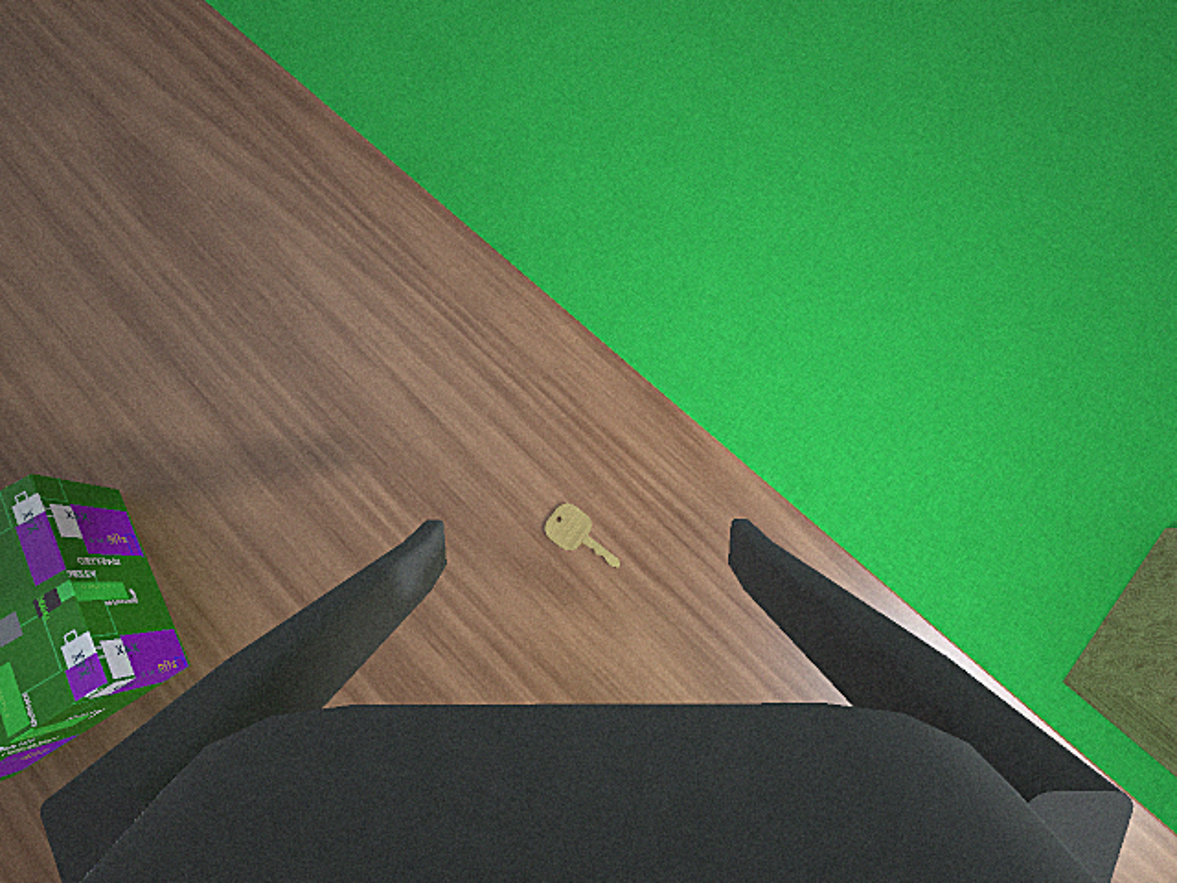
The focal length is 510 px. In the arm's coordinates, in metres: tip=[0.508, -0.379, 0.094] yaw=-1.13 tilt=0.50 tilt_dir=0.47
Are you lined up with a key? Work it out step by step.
Key: at (574, 532)
Going straight down, the gripper lands at: (592, 560)
Offset right in the image ≈ -0.012 m
Offset up in the image ≈ 0.019 m
Image right, in the arm's axes = (cos(yaw), sin(yaw)) = (cos(-1.13), sin(-1.13)) = (0.427, -0.904)
Image up, in the arm's axes = (-sin(yaw), cos(yaw)) = (0.904, 0.427)
Move = offset right × image right + offset up × image up = -0.012 × (0.427, -0.904) + 0.019 × (0.904, 0.427) = (0.012, 0.019) m
New position = tip + move = (0.508, -0.379) + (0.012, 0.019) = (0.520, -0.360) m
Length of the move = √(0.012² + 0.019²) = 0.022 m
Lined up (within 0.02 m)? 0.022 ≥ 0.02, so no
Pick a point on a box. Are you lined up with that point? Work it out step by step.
Box: at (74, 617)
Going straight down, the gripper lands at: (592, 560)
Offset right in the image ≈ -0.282 m
Offset up in the image ≈ -0.030 m
Image right, in the arm's axes = (cos(yaw), sin(yaw)) = (cos(-1.13), sin(-1.13)) = (0.427, -0.904)
Image up, in the arm's axes = (-sin(yaw), cos(yaw)) = (0.904, 0.427)
Move = offset right × image right + offset up × image up = -0.282 × (0.427, -0.904) + (-0.030) × (0.904, 0.427) = (-0.148, 0.242) m
New position = tip + move = (0.508, -0.379) + (-0.148, 0.242) = (0.360, -0.137) m
Length of the move = √((-0.148)² + 0.242²) = 0.284 m
Lined up (within 0.02 m)? 0.284 ≥ 0.02, so no
